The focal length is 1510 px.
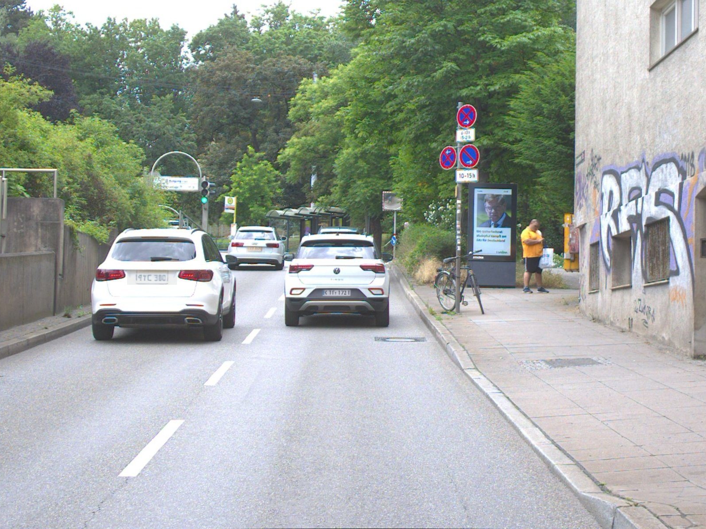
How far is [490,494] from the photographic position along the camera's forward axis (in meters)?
9.22

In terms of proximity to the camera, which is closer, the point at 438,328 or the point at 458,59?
the point at 438,328

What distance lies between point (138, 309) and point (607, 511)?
517 inches

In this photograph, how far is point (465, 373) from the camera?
56.9 feet

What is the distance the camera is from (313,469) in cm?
1016

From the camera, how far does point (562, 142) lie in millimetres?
27776

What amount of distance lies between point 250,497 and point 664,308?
11.6 m

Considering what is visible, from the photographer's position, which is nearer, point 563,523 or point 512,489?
point 563,523

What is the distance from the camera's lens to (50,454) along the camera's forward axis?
10.8m

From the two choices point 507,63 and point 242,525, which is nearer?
point 242,525

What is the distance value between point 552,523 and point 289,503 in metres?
1.57

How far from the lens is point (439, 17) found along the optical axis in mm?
40456

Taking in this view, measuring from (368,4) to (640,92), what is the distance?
25207mm

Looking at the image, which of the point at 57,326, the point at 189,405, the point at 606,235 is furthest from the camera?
the point at 606,235

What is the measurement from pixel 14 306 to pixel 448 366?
20.8 feet

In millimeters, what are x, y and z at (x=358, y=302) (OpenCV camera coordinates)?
(85, 606, 24378)

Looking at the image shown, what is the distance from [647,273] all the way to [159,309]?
6696mm

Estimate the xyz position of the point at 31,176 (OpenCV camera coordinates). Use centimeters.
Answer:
(-548, -150, 2581)

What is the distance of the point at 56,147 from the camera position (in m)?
27.3

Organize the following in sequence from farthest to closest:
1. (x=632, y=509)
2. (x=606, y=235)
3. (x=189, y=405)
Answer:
(x=606, y=235) → (x=189, y=405) → (x=632, y=509)

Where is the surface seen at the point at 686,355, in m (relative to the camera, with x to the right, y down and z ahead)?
(3.96, 1.07, 17.91)

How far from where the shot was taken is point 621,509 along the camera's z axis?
26.4 feet

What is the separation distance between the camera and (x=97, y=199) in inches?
1213
